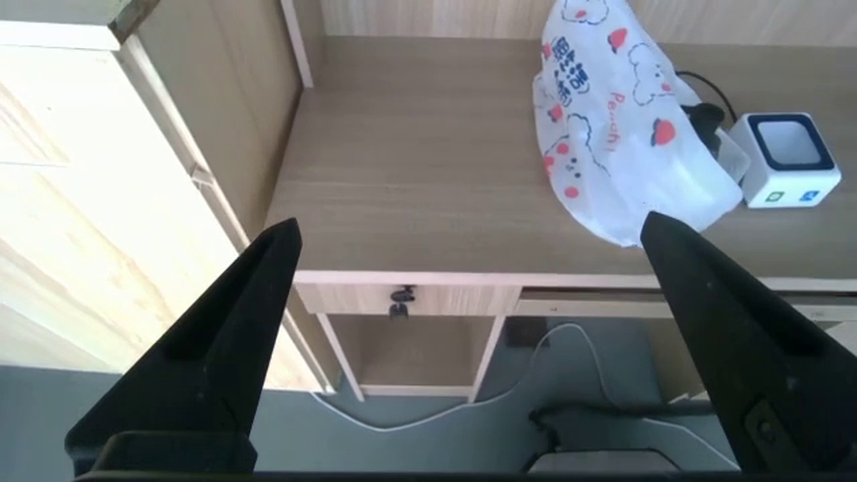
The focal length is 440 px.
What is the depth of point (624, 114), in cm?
47.8
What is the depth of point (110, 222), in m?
0.505
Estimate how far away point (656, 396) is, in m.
1.127
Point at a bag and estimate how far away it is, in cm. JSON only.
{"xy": [632, 166], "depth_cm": 47.2}
